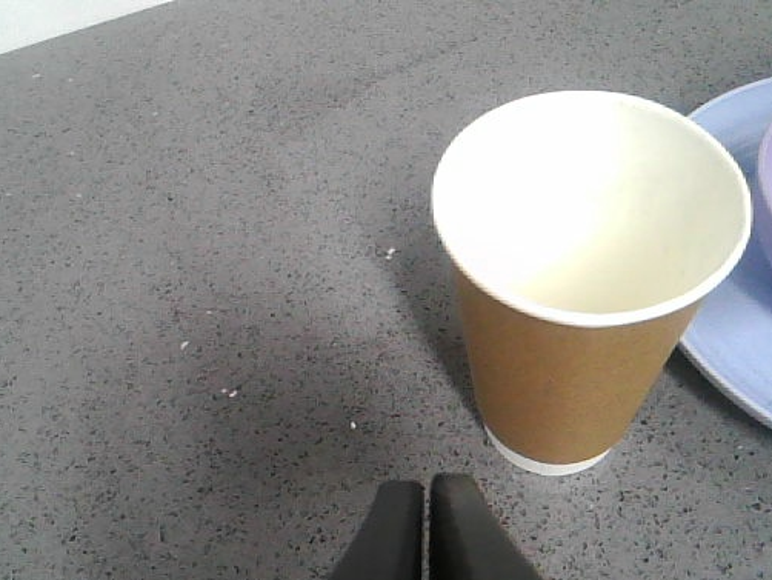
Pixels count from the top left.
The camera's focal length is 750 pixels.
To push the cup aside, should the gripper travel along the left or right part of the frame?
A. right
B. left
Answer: A.
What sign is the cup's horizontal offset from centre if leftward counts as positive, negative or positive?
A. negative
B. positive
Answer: A.
